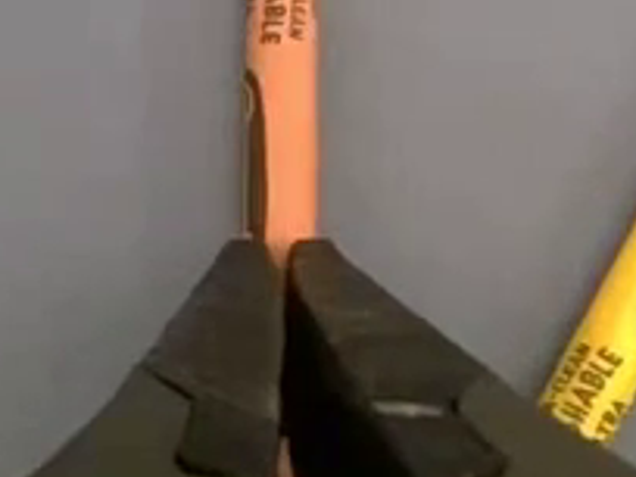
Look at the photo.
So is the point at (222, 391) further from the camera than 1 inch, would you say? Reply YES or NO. YES
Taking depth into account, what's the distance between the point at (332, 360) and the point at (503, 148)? 1.9 inches
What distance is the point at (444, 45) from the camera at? 4.8 inches
